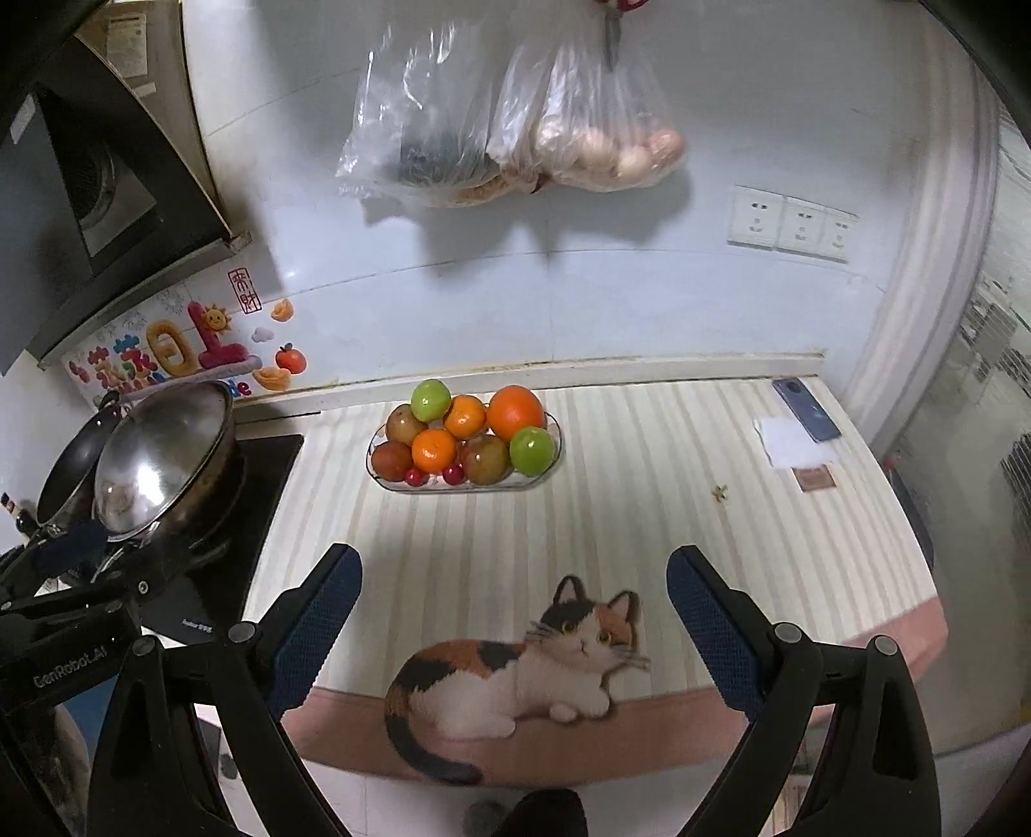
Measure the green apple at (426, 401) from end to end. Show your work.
Actual size ~ 5.6 cm
Edge pixels: (411, 409), (448, 391)
Apparent size = sqrt((448 - 411)**2 + (409 - 391)**2) = 41 px
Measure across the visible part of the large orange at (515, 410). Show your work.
Actual size ~ 7.4 cm
Edge pixels: (488, 422), (539, 401)
Apparent size = sqrt((539 - 488)**2 + (422 - 401)**2) = 55 px
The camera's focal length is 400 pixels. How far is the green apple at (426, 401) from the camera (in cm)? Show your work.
Distance from the camera = focal length * actual size / apparent size = 400 * 5.6 / 41 = 54.6 cm
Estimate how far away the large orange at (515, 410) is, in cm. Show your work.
Distance from the camera = focal length * actual size / apparent size = 400 * 7.4 / 55 = 53.8 cm
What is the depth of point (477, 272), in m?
0.515
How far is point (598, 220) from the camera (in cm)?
45.8
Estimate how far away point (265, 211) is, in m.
0.409
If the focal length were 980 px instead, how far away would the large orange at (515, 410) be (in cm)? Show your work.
Distance from the camera = focal length * actual size / apparent size = 980 * 7.4 / 55 = 131.9 cm
